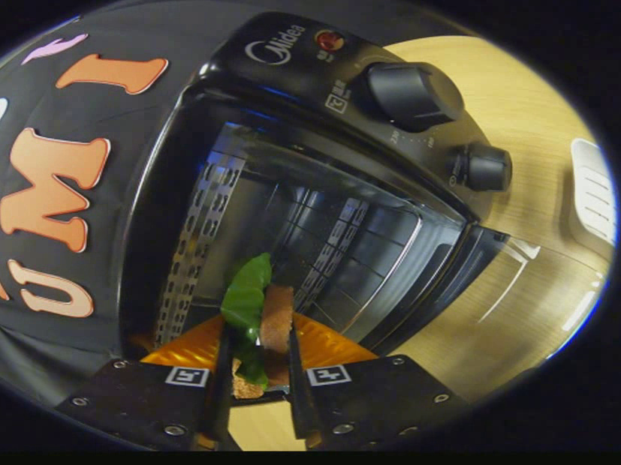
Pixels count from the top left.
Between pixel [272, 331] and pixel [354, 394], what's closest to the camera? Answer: pixel [354, 394]
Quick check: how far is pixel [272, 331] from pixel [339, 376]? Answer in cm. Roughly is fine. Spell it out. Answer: five centimetres
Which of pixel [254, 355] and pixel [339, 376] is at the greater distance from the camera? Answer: pixel [254, 355]
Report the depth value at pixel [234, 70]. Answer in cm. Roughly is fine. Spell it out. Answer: seven centimetres
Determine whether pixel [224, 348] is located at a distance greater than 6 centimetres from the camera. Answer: yes
